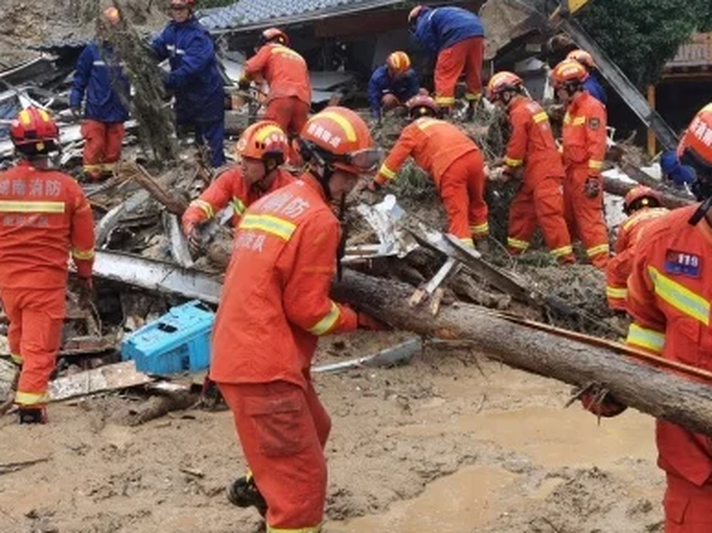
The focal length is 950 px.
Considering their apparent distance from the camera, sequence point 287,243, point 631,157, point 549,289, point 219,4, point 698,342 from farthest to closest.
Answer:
point 219,4 → point 631,157 → point 549,289 → point 287,243 → point 698,342

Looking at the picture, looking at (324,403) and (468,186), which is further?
(468,186)

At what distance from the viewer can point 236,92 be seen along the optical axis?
483 inches

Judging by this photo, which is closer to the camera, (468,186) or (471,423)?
(471,423)

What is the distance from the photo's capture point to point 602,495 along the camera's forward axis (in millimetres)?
4620

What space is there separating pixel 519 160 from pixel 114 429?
4.00m

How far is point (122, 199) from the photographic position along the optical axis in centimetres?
784

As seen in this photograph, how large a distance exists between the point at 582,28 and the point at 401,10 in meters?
2.72

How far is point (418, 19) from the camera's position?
945cm

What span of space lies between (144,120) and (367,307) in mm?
4446

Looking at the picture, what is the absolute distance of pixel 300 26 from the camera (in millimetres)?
13510

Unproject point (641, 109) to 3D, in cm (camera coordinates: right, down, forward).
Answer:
(392, -216, 1300)

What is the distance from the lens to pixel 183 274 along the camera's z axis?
6.56 meters

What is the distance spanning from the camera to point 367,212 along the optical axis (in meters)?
6.84

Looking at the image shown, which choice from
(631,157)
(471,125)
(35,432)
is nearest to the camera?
(35,432)

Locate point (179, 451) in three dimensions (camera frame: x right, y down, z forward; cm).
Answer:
(-93, 97, 510)

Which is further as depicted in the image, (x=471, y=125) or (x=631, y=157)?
(x=631, y=157)

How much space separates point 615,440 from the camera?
537 centimetres

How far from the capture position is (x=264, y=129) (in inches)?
196

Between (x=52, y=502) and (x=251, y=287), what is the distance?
1714 millimetres

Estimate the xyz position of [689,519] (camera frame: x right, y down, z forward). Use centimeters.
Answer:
(92, 70, 273)

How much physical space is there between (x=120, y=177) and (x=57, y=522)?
4063mm

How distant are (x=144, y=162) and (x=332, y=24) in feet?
19.6
